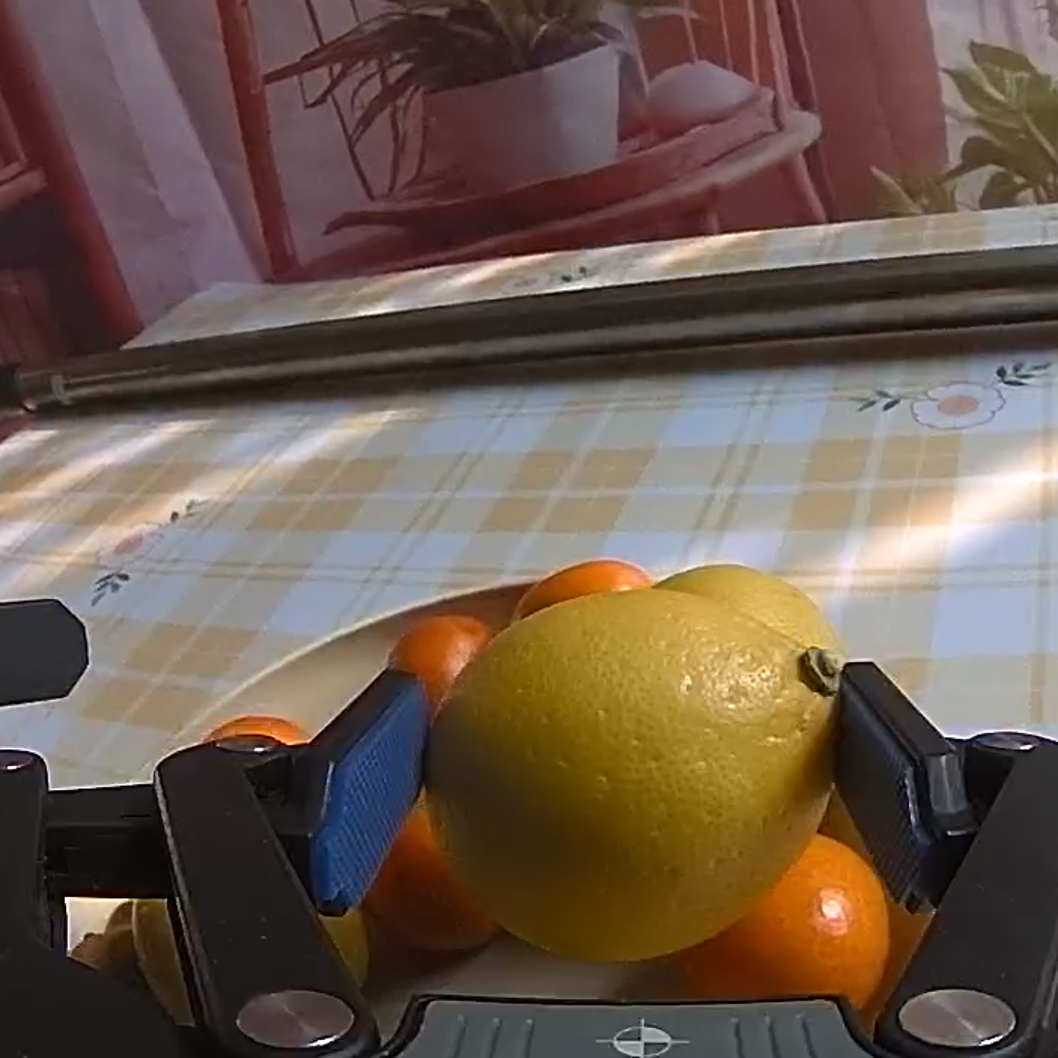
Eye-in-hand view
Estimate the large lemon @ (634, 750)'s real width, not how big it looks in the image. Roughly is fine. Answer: 5 cm
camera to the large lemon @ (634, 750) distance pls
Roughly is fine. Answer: 12 cm
